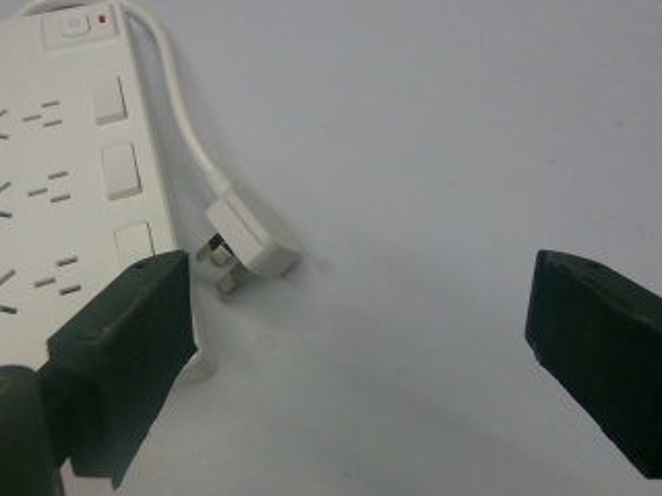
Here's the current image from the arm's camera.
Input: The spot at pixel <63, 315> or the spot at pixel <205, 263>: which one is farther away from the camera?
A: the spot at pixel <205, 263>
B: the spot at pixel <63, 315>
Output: A
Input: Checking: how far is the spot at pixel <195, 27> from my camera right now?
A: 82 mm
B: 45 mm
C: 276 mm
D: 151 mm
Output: C
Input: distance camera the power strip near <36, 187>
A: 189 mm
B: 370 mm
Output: A
